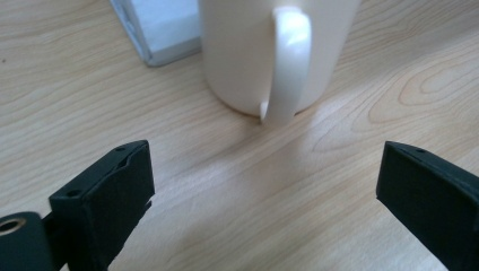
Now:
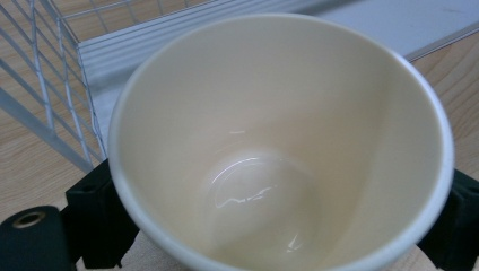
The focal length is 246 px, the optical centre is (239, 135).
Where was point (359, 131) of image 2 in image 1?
out of view
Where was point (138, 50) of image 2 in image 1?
out of view
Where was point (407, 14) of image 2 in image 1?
out of view
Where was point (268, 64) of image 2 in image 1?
out of view
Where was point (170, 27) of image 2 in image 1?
out of view
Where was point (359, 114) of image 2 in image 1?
out of view
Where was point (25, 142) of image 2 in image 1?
[60, 33]
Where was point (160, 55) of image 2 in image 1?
out of view
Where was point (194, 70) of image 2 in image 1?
out of view
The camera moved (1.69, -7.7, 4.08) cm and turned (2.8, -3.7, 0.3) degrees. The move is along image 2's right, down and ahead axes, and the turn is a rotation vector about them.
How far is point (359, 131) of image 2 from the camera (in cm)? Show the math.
Same point in image 1: out of view, so can't triangulate
Depth ≈ 9.1 cm
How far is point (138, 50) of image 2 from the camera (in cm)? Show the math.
Same point in image 1: out of view, so can't triangulate
Depth ≈ 19.8 cm
